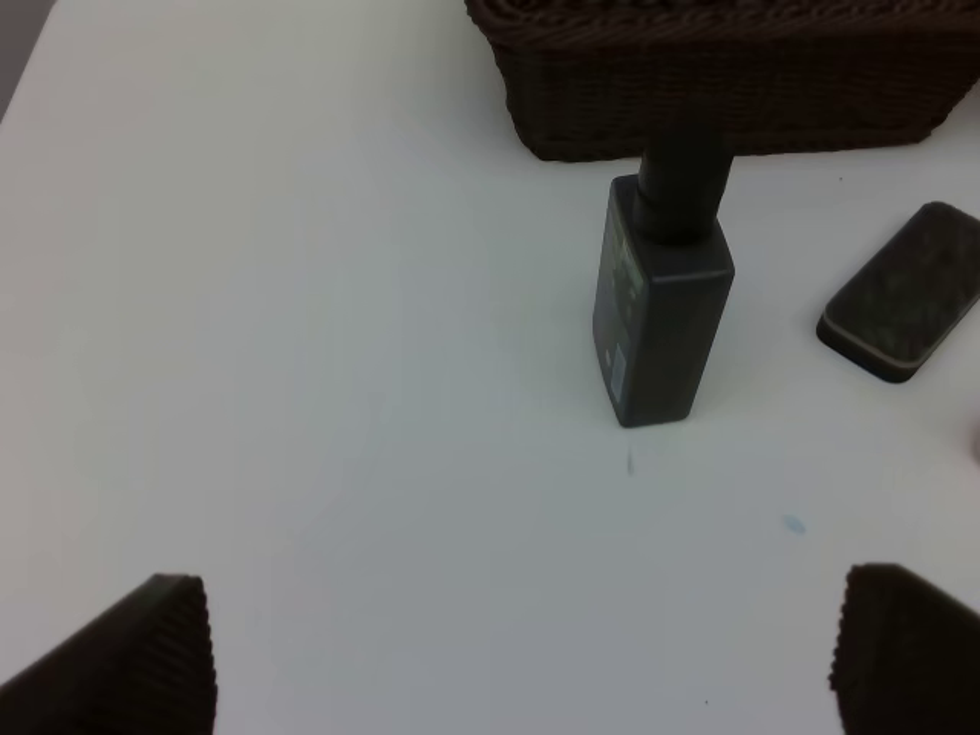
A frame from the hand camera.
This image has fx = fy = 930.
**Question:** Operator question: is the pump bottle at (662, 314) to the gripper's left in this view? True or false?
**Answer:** False.

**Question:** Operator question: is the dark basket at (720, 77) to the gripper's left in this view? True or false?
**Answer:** False.

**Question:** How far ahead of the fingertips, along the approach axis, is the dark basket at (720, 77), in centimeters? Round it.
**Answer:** ~38 cm.

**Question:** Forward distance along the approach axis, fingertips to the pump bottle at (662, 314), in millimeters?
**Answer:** ~227 mm.

